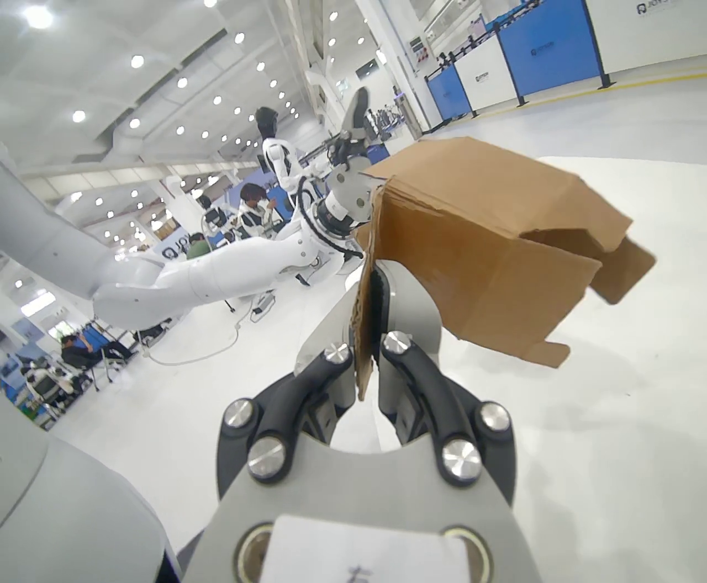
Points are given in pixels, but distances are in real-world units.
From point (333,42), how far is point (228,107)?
Looks like 2759mm.

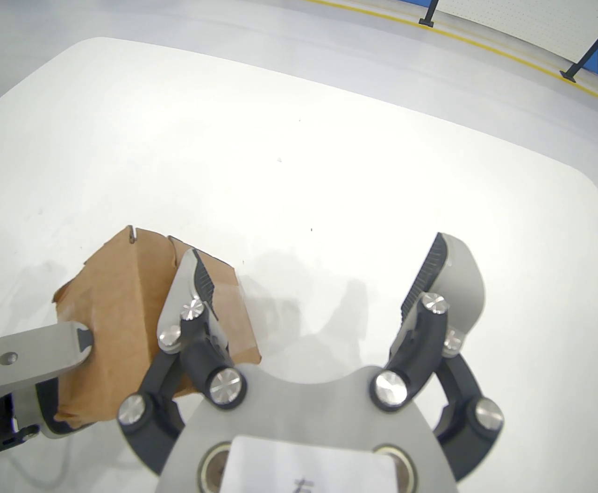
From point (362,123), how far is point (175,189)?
Looks like 271mm.

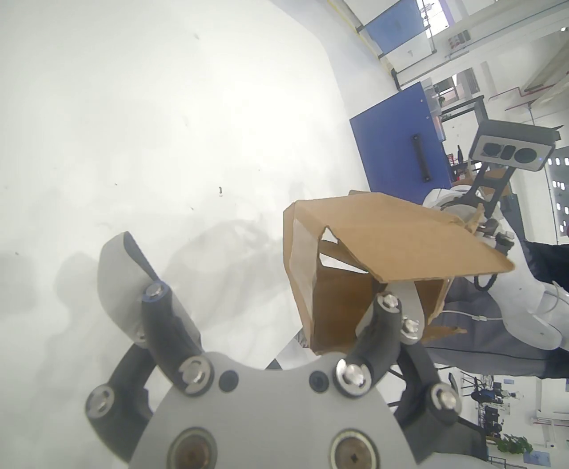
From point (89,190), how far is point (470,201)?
Looks like 398mm.

